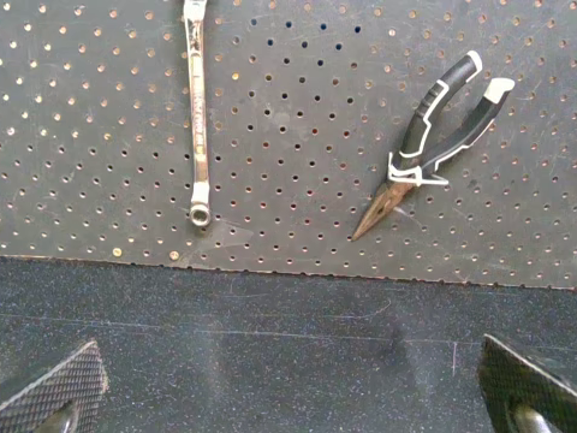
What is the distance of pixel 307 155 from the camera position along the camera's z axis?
32.1cm

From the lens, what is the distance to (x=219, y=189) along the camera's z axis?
330mm

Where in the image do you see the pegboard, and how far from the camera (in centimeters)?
(48, 143), 31.4 centimeters

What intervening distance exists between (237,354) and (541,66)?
315 mm

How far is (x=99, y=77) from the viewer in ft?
0.975

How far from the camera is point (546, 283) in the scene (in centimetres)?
36.6

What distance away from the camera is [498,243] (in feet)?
1.155

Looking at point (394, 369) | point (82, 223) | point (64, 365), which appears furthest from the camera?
point (82, 223)

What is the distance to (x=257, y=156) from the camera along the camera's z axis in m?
0.321

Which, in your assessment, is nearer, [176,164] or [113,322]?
[113,322]

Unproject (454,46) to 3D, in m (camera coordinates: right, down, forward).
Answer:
(0.125, -0.128, 0.293)

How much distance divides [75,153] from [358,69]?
9.39 inches

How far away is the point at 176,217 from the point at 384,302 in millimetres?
194

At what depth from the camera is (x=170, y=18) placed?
28.4 cm

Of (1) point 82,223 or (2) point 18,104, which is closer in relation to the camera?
(2) point 18,104

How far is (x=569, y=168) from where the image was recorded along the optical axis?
12.90 inches

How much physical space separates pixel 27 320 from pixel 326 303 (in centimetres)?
23.4

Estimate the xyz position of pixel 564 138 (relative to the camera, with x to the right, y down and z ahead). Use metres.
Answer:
(0.225, -0.063, 0.319)
